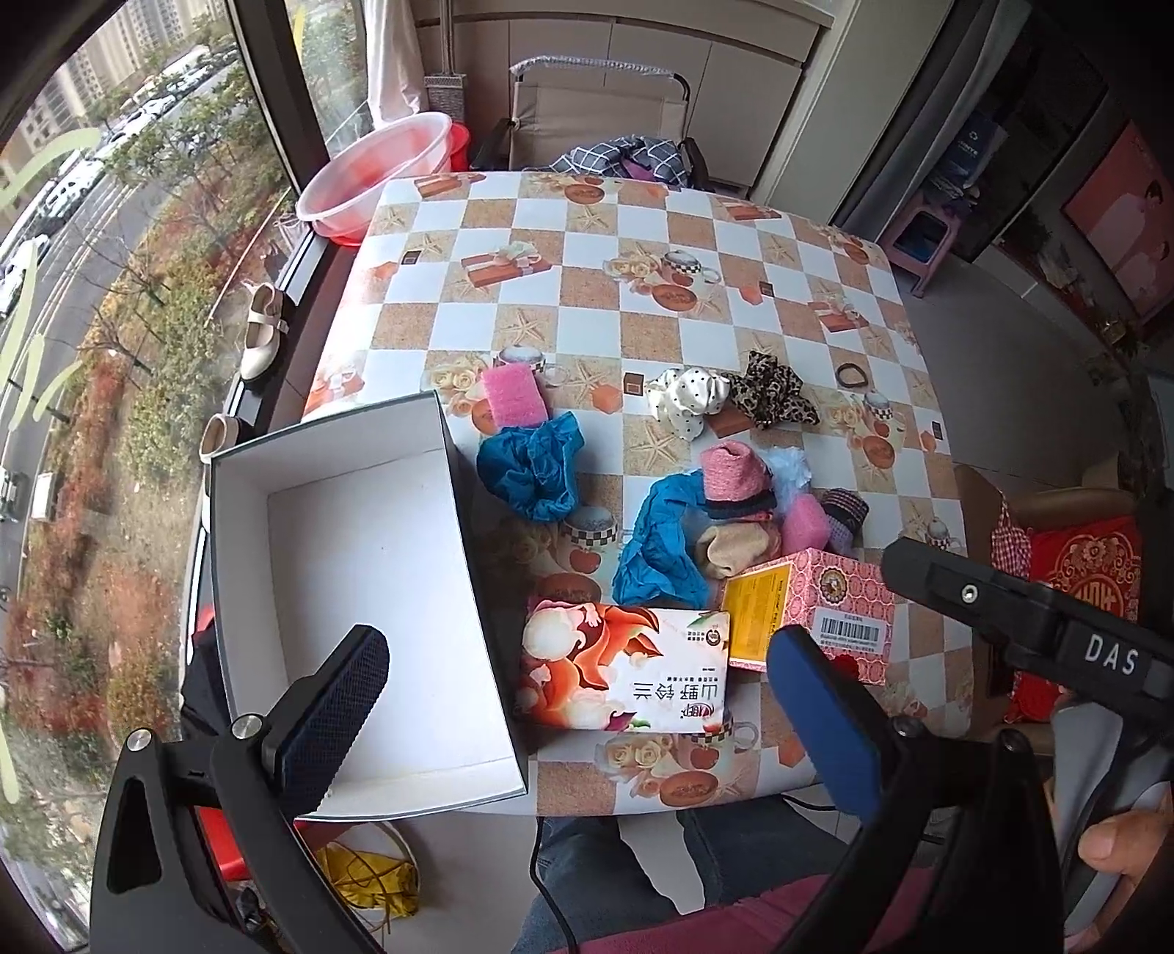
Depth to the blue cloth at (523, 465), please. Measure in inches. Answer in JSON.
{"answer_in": 13.9}

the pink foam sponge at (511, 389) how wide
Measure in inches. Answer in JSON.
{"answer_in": 1.8}

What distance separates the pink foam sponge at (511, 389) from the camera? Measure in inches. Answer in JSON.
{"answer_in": 15.5}

